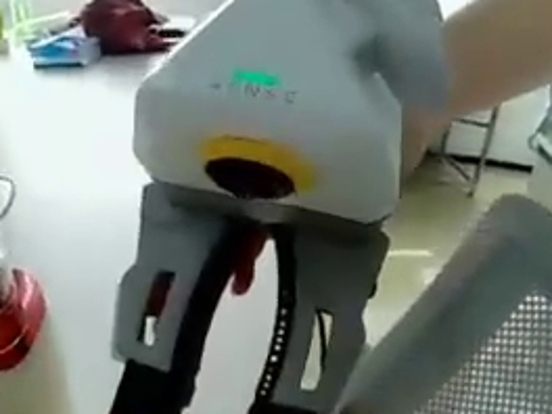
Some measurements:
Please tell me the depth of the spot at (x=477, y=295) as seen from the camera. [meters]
0.206 meters
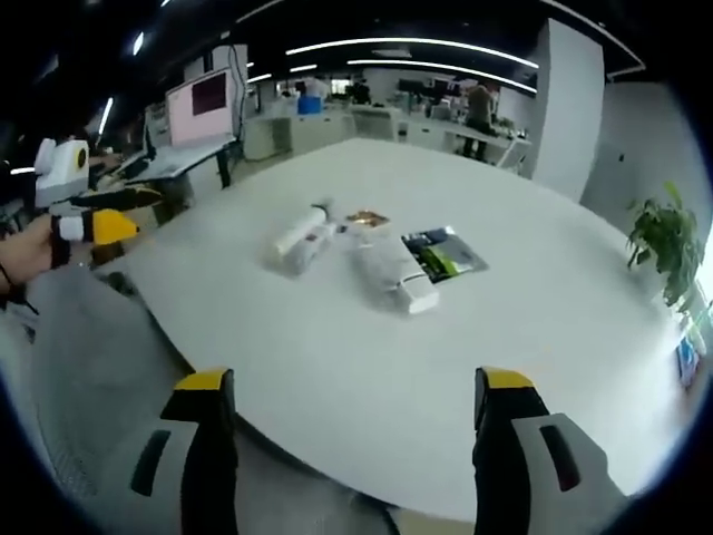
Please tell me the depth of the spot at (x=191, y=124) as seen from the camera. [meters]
0.540 meters
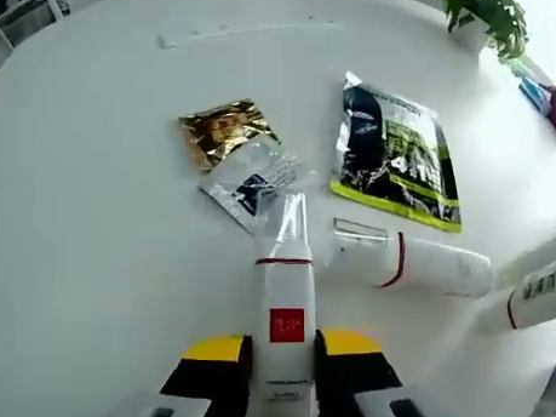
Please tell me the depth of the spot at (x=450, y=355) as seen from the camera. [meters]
0.124 meters
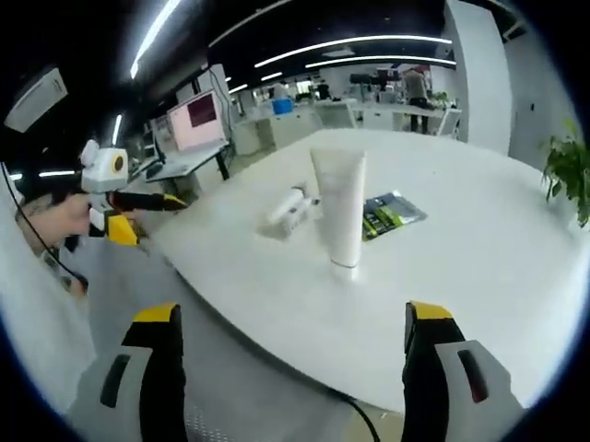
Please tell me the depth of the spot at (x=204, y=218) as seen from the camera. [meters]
0.525 meters
